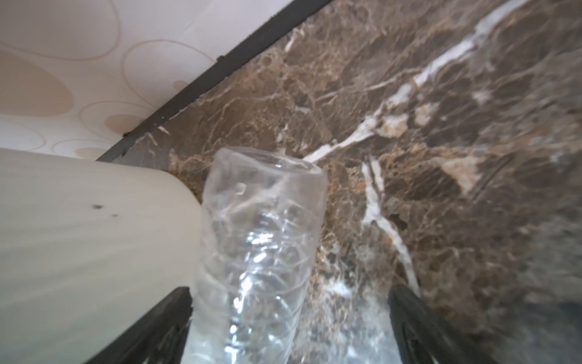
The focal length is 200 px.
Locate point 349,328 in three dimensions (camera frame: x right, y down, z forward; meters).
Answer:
(0.031, 0.074, 0.109)

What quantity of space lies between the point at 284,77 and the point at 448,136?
9.8 centimetres

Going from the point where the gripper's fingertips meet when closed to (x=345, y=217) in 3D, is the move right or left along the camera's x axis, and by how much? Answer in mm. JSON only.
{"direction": "right", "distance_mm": 31}

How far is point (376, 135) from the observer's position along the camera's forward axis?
0.10 meters

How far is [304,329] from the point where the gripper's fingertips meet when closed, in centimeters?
4.5

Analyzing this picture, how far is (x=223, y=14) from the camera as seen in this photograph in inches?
6.26

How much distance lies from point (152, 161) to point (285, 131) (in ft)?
0.55

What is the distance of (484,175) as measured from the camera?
0.275 feet

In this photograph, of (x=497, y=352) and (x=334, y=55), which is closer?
(x=497, y=352)

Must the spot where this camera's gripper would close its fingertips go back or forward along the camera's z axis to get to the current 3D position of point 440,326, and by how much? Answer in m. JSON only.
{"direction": "back", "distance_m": 0.028}

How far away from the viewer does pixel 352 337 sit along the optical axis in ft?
0.35

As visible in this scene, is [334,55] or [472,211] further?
[334,55]

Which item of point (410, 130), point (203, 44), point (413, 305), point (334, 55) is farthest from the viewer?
point (203, 44)

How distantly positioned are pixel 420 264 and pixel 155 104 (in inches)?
11.37

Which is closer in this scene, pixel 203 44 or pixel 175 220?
pixel 175 220

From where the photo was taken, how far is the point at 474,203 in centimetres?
8.5

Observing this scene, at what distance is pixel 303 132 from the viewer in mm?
126

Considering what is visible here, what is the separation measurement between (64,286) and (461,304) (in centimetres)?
16.7

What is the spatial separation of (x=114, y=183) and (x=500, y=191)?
0.667 ft

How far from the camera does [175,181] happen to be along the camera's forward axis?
178mm

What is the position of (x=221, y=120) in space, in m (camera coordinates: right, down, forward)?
(-0.055, -0.044, 0.163)

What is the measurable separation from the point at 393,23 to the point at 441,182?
0.254ft

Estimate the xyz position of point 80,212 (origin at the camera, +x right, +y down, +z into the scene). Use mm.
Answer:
(-107, 16, 104)

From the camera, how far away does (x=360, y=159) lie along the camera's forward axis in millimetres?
109

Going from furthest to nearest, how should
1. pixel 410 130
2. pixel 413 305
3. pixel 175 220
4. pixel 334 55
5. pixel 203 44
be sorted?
pixel 203 44
pixel 175 220
pixel 334 55
pixel 410 130
pixel 413 305

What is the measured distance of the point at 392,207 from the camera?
0.10m

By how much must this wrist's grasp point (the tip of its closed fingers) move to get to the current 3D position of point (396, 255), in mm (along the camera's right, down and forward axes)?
(52, -16, 5)
